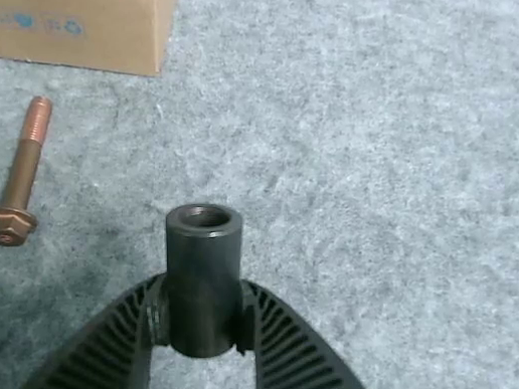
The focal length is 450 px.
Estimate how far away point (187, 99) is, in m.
0.226
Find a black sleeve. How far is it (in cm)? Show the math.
Location: (203, 253)
Edge pixels: (204, 203), (204, 357)
Span in pixels = 357 - 203 = 154 px
Actual span ≈ 4.1 cm
Depth = focal length * actual span / span in pixels = 450 * 4.1 / 154 = 12.0 cm
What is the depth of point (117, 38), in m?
0.212
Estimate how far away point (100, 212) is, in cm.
19.1
